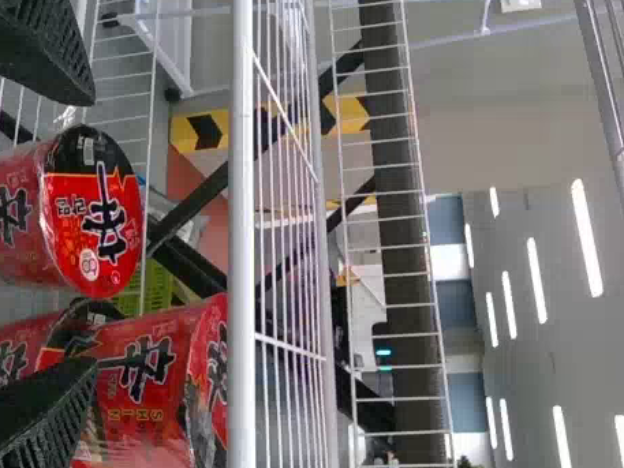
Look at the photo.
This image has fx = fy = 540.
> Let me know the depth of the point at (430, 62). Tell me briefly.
1.69 metres.
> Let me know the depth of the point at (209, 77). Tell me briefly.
1.85 metres.
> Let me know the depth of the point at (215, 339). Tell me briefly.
0.36 metres.
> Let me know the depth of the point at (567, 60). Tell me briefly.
1.60 metres.
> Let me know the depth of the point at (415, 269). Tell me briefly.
0.49 metres.
